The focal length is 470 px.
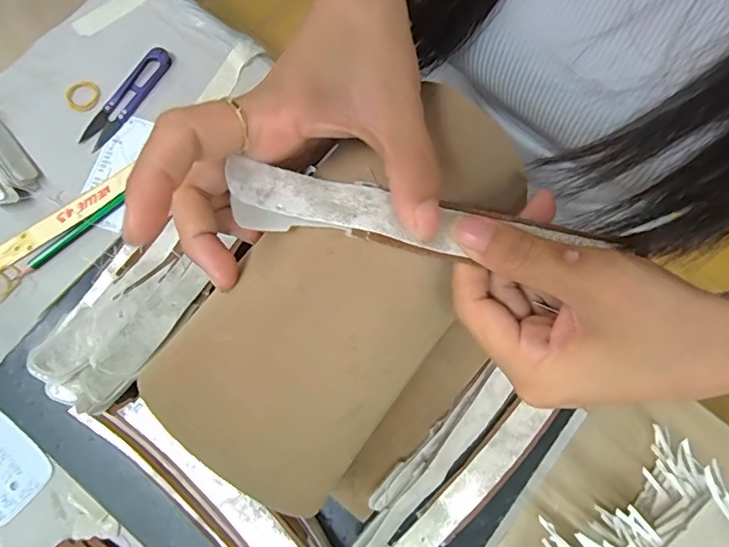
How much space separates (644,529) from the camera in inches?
11.63

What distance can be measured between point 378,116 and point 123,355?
168mm

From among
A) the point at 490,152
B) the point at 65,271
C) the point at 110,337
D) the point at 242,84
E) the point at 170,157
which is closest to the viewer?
the point at 170,157

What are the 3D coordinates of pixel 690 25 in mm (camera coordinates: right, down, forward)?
(117, -89, 168)

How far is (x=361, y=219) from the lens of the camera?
0.607 ft

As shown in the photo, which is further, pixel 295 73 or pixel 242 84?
pixel 242 84

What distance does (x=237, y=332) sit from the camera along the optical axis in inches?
7.18

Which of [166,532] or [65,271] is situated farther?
[65,271]

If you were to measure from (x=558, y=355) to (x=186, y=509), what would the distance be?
8.96 inches

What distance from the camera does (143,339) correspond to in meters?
0.237

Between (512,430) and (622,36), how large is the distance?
219 mm

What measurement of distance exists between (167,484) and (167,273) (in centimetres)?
12.3

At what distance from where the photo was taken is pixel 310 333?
184mm

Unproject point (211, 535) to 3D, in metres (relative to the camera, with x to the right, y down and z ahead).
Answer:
(-0.088, 0.151, 0.270)

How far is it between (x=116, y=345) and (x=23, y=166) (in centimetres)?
21.4

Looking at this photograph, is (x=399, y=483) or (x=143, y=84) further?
(x=143, y=84)

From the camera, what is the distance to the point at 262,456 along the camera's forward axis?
175 millimetres

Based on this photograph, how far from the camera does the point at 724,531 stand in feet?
0.984

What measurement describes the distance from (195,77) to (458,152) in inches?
11.11

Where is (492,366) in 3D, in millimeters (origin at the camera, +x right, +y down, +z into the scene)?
(81, 59, 298)

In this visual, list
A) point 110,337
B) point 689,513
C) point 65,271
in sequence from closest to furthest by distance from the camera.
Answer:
point 110,337
point 689,513
point 65,271

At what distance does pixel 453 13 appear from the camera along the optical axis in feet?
0.682

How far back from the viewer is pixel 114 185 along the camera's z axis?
0.368 meters
